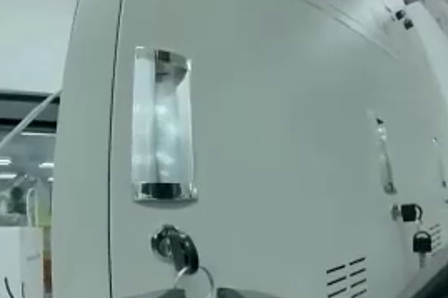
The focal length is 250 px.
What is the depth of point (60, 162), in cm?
14.0
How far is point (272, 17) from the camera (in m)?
0.26
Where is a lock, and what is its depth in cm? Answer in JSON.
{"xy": [174, 247], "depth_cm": 15.8}
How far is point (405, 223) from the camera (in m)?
0.30
